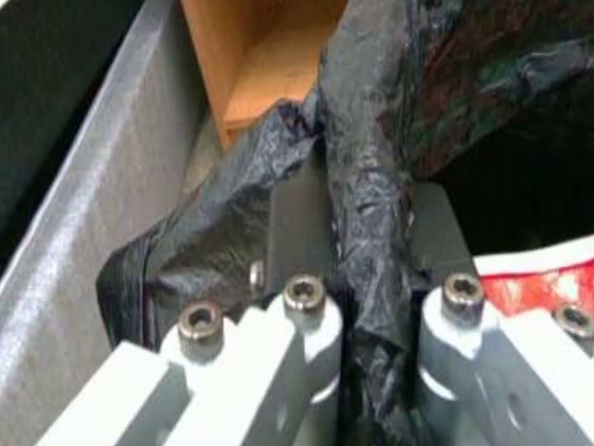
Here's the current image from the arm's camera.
**Question:** Distance, the crinkly black bag at (557, 25) to point (252, 14)? Answer in inches.
**Answer:** 30.0 inches

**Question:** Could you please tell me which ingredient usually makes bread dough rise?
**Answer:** Yeast

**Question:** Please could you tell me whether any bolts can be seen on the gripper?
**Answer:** Yes, there are metal bolts on the gripper.

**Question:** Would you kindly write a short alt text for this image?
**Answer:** A robot gripper pinches crinkled black plastic.

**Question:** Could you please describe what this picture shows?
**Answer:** A robot gripper with pale arms and dark fingers is holding crinkled black plastic, with a wooden object, a grey metallic-looking surface and something red and white around it.

